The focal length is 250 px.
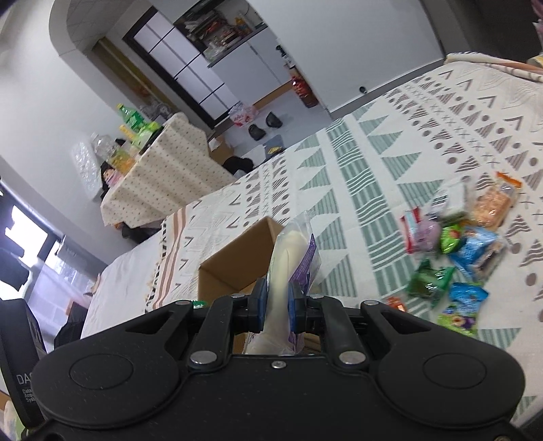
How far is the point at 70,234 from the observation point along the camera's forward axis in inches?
54.20

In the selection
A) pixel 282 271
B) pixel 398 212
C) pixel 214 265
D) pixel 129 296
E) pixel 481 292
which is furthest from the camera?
pixel 129 296

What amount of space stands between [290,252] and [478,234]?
237 millimetres

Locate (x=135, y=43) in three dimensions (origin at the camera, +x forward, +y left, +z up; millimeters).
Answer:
(2273, 1846, 2325)

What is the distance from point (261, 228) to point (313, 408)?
333mm

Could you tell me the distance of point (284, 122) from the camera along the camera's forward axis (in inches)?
78.31

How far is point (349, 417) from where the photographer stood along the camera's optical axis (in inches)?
1.47

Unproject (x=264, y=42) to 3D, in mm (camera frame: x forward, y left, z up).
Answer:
(2092, 140, 1824)

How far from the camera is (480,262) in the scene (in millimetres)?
214

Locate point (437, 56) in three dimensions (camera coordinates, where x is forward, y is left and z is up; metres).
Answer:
(1.134, -1.040, 1.088)

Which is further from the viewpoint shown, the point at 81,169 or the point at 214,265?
the point at 81,169

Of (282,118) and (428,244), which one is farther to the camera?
(282,118)

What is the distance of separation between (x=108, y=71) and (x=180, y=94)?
112.0 centimetres

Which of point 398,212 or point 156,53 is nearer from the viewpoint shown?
point 398,212

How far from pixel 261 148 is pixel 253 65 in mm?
1126

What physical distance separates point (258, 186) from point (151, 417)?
0.65 m

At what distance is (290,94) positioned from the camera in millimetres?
2318

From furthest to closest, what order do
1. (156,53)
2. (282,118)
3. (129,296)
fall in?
(156,53), (282,118), (129,296)

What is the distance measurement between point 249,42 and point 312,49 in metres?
1.29

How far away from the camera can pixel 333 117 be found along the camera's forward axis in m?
1.54

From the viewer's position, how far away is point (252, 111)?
2.46 metres

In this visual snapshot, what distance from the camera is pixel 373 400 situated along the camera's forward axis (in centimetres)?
4.1

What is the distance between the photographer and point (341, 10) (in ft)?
3.35
